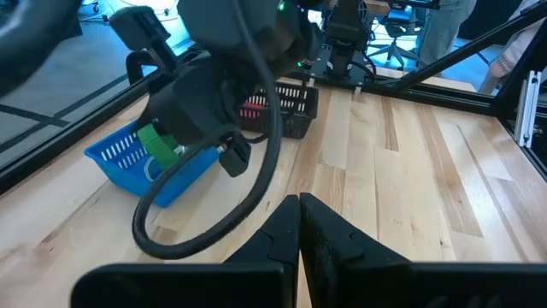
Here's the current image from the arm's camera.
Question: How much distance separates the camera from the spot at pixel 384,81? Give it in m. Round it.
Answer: Its depth is about 0.64 m.

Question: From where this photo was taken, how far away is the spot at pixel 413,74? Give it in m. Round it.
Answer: Maybe 0.61 m.

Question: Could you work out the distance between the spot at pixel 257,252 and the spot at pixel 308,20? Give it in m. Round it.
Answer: Close to 0.23 m.

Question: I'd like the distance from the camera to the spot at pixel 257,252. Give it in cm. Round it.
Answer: The spot at pixel 257,252 sits about 6 cm away.

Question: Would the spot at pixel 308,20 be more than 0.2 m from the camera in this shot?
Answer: Yep

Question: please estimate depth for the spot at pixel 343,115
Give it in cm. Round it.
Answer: Its depth is about 55 cm.

